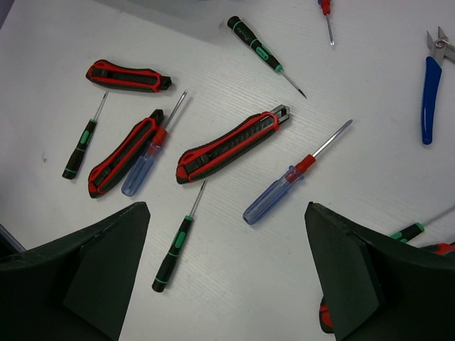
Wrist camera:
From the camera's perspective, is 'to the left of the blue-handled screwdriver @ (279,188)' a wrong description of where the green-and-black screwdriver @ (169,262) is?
no
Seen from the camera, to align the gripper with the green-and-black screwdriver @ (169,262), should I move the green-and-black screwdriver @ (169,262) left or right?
right
